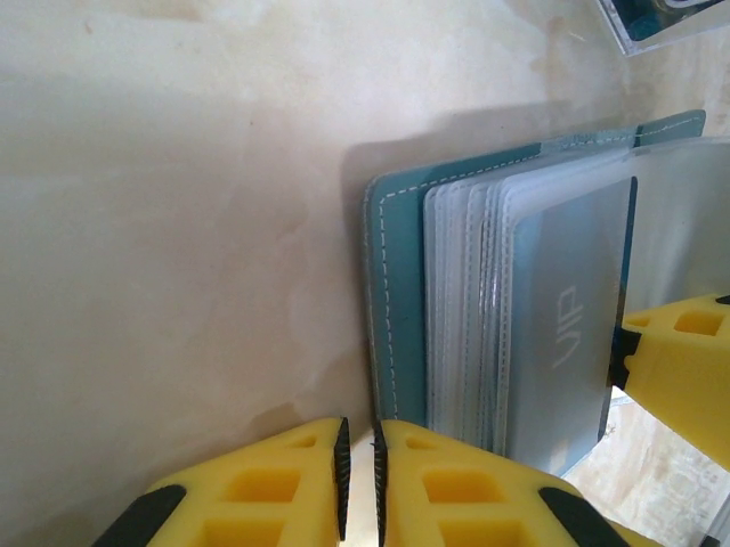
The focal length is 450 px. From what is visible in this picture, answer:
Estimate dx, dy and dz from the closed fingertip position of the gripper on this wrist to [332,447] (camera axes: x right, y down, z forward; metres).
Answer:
(-0.005, -0.005, -0.017)

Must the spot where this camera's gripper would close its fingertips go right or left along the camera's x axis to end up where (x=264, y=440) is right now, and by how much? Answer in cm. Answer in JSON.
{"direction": "left", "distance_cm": 1.7}

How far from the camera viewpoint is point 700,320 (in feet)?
0.42

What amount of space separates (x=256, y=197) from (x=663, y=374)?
124 mm

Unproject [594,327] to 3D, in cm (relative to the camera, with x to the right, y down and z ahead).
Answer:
(6.5, 1.4, 12.3)

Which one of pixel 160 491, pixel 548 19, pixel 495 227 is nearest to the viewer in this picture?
pixel 160 491

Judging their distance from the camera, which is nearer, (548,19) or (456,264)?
(456,264)

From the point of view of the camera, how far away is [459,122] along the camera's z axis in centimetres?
10.2

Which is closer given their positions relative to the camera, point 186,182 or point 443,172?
point 186,182

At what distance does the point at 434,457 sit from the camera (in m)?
0.07

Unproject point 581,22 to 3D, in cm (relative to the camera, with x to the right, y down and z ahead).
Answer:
(6.4, -7.3, 12.7)

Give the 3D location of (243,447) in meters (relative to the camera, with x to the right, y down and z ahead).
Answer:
(-0.020, 0.030, 0.080)

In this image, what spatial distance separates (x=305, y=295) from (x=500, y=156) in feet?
0.20

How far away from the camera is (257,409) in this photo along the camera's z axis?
8.1 centimetres

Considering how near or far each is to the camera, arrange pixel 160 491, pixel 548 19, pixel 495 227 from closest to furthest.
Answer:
pixel 160 491
pixel 495 227
pixel 548 19

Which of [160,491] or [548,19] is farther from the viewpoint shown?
[548,19]

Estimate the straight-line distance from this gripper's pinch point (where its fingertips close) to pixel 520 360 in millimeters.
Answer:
39

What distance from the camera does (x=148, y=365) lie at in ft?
0.22

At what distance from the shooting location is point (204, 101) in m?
0.07

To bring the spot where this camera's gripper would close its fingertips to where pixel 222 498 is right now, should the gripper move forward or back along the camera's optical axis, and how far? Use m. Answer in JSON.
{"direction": "back", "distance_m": 0.030}

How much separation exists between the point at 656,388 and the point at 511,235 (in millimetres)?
83

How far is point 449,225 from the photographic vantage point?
9.0 centimetres

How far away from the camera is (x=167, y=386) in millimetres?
70

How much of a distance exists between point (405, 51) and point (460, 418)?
0.08m

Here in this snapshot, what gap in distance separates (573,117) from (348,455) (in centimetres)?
11.6

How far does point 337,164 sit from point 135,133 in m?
0.03

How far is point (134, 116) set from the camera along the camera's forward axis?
60 millimetres
